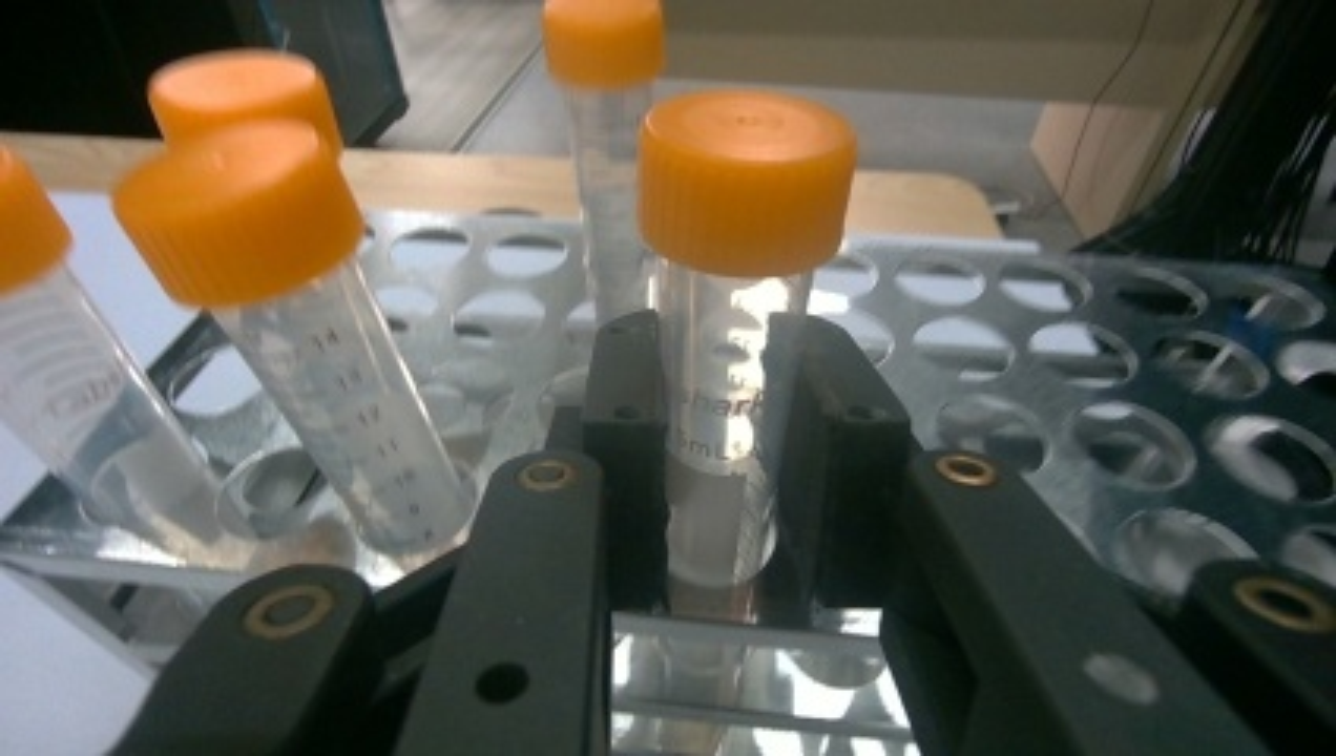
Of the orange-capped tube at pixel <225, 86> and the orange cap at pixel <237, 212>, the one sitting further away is the orange-capped tube.
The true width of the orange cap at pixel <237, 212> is 1.9 cm.
